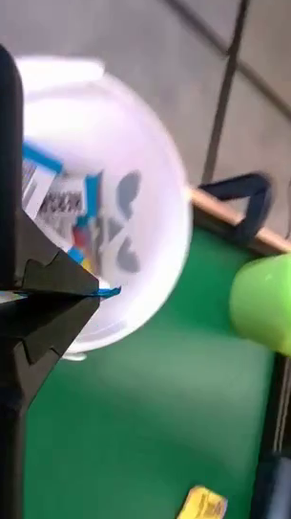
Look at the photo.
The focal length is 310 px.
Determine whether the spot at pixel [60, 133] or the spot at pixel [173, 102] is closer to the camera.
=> The spot at pixel [60, 133], by the look of it.
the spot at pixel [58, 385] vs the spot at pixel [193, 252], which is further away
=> I think the spot at pixel [193, 252].
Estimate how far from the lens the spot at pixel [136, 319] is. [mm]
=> 179 millimetres from the camera.
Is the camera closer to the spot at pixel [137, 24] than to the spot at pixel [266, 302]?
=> no
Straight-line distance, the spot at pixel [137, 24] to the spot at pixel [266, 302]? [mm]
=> Close to 1482 millimetres.
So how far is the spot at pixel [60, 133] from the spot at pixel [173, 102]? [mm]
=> About 1418 millimetres.
